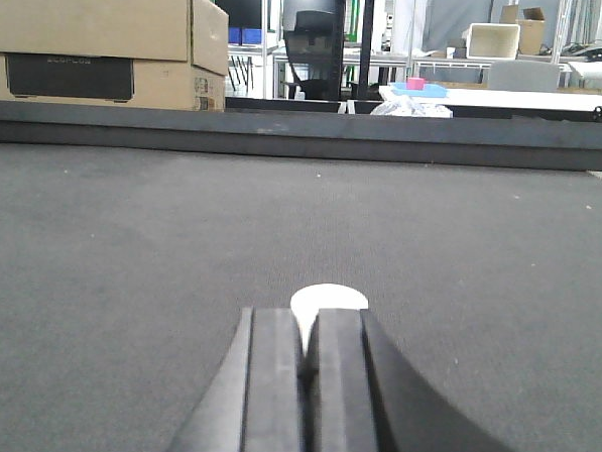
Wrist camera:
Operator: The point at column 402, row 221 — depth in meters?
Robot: 0.608
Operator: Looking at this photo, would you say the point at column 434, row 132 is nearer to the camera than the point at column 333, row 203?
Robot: no
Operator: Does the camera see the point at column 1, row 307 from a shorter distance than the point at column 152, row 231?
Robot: yes
